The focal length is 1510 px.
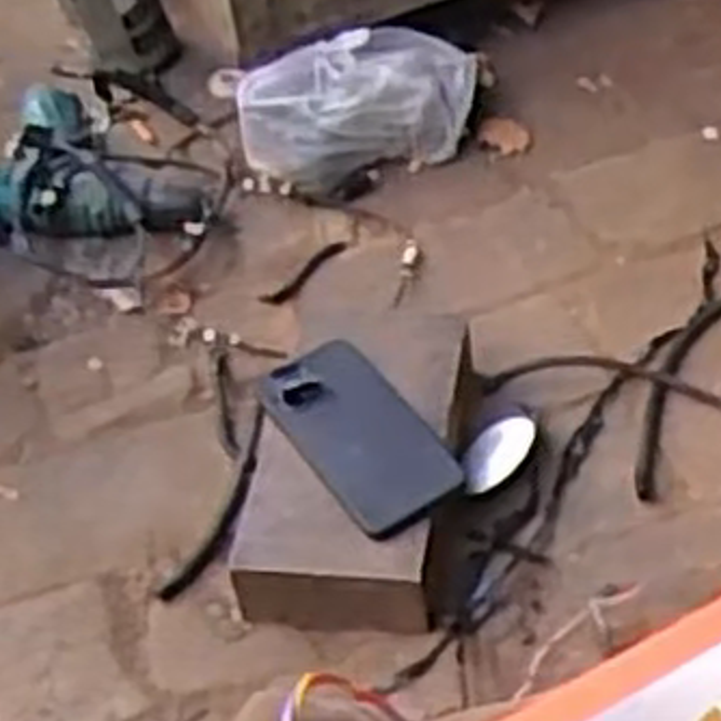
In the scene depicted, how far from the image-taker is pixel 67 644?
0.936 metres

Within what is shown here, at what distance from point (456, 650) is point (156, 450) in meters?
0.257

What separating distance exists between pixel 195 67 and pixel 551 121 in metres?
0.306

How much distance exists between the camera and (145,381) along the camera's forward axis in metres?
1.070

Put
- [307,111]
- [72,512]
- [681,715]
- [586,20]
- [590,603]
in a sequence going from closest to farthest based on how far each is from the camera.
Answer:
[681,715] → [590,603] → [72,512] → [307,111] → [586,20]

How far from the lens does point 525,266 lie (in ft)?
3.681

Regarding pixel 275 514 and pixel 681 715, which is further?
pixel 275 514

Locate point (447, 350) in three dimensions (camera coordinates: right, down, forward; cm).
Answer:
(5.9, -0.7, 101.1)

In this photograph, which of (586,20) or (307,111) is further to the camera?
(586,20)

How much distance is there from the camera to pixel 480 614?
0.926m

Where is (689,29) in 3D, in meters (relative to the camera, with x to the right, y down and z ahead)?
(0.289, -0.291, 1.290)

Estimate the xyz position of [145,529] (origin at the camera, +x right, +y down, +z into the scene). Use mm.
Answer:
(-137, 108, 995)

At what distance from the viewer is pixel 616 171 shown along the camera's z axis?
3.872ft

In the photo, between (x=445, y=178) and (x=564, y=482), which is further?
(x=445, y=178)

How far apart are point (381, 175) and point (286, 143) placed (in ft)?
0.278

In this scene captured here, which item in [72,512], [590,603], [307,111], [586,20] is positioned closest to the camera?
[590,603]

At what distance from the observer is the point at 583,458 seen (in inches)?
39.48

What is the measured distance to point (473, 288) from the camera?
1.105 meters

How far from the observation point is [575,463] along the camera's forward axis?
1.000 metres

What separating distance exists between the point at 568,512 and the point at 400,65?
37.9cm

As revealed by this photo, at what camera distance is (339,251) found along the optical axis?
1150 mm

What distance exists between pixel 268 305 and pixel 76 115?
25.4cm

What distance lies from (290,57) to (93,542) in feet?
1.289
